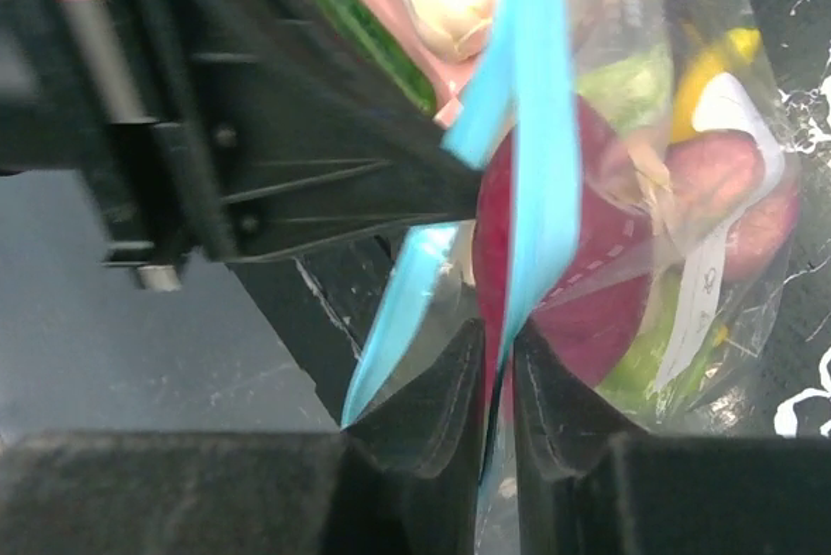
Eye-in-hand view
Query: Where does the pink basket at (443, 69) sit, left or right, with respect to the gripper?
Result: left
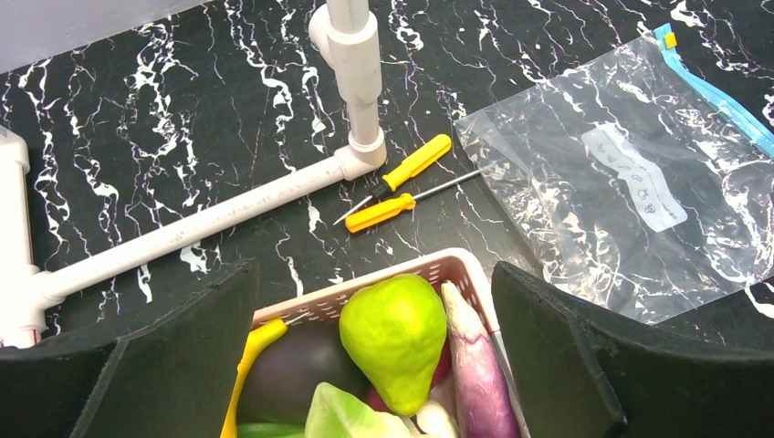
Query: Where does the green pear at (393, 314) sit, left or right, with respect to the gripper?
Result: right
